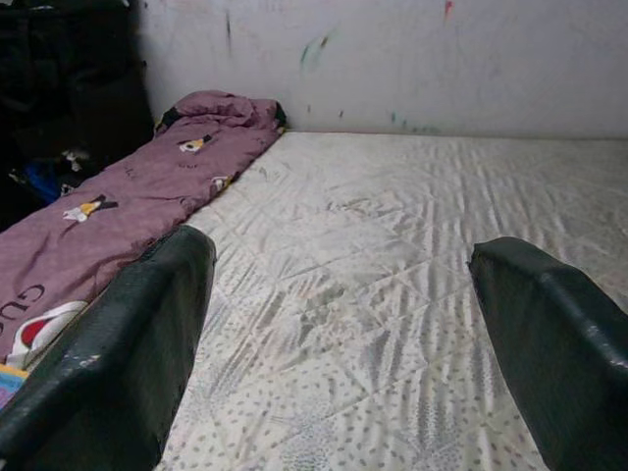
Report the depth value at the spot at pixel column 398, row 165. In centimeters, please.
It's about 111.1 cm away.
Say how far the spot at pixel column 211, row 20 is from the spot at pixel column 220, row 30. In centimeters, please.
Best guess: 4.3 cm.
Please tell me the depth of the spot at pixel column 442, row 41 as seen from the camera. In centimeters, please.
Approximately 117.3 cm.
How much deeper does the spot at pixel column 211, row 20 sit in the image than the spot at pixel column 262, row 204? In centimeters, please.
It's 34.7 cm farther away.
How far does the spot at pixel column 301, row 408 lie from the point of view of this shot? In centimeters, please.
I'd estimate 50.6 cm.
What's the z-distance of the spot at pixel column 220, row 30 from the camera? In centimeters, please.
Depth: 133.0 cm.
